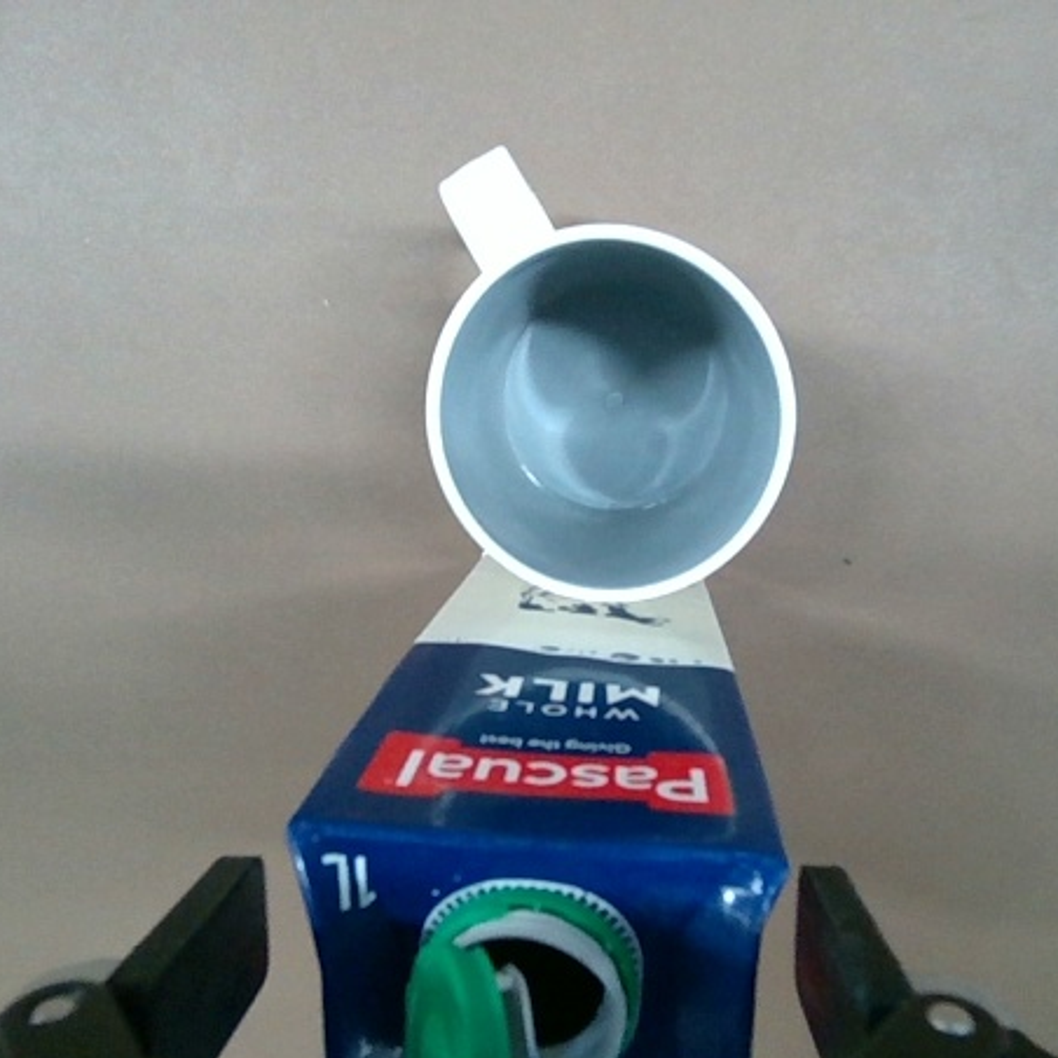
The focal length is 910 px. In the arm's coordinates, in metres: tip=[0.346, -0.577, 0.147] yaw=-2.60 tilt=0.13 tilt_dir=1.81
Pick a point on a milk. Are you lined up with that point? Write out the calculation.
Milk: pixel (537, 808)
Going straight down, the gripper lands at: (577, 657)
Error right in the picture ≈ 0.004 m
Error up in the picture ≈ 0.035 m (as if seen from straight overhead; perspective puts the point's pixel below the landing spot)
Picture right, in the arm's axes = (cos(yaw), sin(yaw)) = (cos(-2.60), sin(-2.60)) = (-0.857, -0.516)
Picture up, in the arm's axes = (-sin(yaw), cos(yaw)) = (0.516, -0.857)
Move = error right × picture right + error up × picture up = 0.004 × (-0.857, -0.516) + 0.035 × (0.516, -0.857) = (0.015, -0.032) m
Target = tip + move = (0.346, -0.577) + (0.015, -0.032) = (0.361, -0.609) m
Distance to move = √(0.015² + (-0.032)²) = 0.035 m
Lined up (within 0.02 m)? 0.035 ≥ 0.02, so no
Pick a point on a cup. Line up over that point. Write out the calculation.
Cup: pixel (612, 403)
Going straight down, the gripper lands at: (577, 657)
Error right in the picture ≈ 0.013 m
Error up in the picture ≈ 0.086 m
Picture right, in the arm's axes = (cos(yaw), sin(yaw)) = (cos(-2.60), sin(-2.60)) = (-0.857, -0.516)
Picture up, in the arm's axes = (-sin(yaw), cos(yaw)) = (0.516, -0.857)
Move = error right × picture right + error up × picture up = 0.013 × (-0.857, -0.516) + 0.086 × (0.516, -0.857) = (0.033, -0.080) m
Target = tip + move = (0.346, -0.577) + (0.033, -0.080) = (0.379, -0.657) m
Distance to move = √(0.033² + (-0.080)²) = 0.087 m
Lined up already (within 0.02 m)? 0.087 ≥ 0.02, so no
